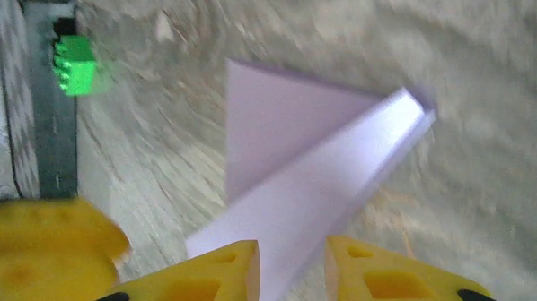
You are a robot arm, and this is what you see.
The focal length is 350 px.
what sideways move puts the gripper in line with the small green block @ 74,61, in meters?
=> 0.187 left
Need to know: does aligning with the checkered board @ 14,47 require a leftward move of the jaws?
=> Yep
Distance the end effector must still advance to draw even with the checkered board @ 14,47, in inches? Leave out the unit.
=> 11.8
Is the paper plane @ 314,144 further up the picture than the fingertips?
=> Yep
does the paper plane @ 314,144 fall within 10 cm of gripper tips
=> Yep
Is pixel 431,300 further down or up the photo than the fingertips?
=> Down
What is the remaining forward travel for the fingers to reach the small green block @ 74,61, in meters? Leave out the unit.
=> 0.230
